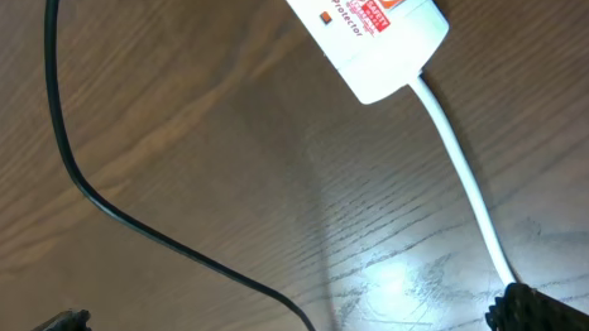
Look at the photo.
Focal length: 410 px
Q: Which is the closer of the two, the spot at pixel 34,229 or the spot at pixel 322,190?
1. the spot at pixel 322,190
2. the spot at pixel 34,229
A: 1
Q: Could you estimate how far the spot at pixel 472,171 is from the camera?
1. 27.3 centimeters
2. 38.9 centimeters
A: 1
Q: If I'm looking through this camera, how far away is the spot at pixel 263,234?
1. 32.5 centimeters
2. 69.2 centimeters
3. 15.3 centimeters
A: 1
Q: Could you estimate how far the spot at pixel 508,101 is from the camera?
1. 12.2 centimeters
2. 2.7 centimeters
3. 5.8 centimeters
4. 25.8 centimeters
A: 4
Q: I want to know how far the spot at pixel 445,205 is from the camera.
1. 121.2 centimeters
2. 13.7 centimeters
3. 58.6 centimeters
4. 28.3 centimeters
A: 4
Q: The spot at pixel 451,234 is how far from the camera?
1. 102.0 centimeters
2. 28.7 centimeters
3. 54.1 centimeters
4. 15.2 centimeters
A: 2
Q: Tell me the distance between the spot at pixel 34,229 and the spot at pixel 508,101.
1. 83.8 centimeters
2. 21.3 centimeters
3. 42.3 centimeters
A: 3
